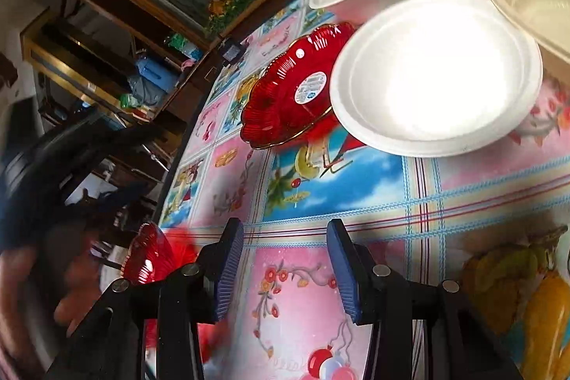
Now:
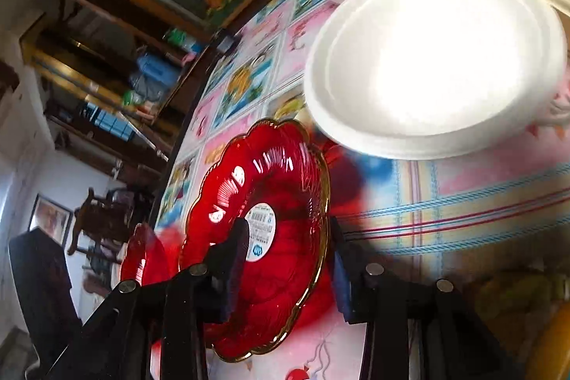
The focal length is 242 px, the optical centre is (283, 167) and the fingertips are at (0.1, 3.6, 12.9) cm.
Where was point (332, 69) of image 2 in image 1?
[352, 83]
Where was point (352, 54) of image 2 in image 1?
[371, 69]
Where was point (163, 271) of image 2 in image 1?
[169, 268]
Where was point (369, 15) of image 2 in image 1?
[386, 37]
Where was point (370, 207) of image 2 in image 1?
[383, 202]
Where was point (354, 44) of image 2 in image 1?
[370, 63]
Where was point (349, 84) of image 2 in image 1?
[366, 96]
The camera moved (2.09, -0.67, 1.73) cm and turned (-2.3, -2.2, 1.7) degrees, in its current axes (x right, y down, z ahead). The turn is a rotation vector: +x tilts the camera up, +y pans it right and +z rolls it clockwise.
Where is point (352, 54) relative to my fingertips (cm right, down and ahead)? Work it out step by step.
In image 1: (371, 69)
Lens distortion: too large to triangulate
Depth by eye ≈ 12.0 cm
Right of the camera ≈ 3.8 cm
Down from the camera ≈ -6.3 cm
Offset = (right, down, depth) - fingertips = (3.8, -6.3, 12.0) - (0.1, 3.6, 12.9) = (3.7, -9.9, -0.9) cm
Is that point where the fingertips would close? no
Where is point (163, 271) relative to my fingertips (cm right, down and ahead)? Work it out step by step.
In image 1: (169, 268)
Lens distortion: too large to triangulate
Depth by eye ≈ 24.4 cm
Right of the camera ≈ -14.4 cm
Down from the camera ≈ 12.5 cm
Offset = (right, down, depth) - fingertips = (-14.4, 12.5, 24.4) - (0.1, 3.6, 12.9) = (-14.5, 8.9, 11.5) cm
Is that point where the fingertips would close? no
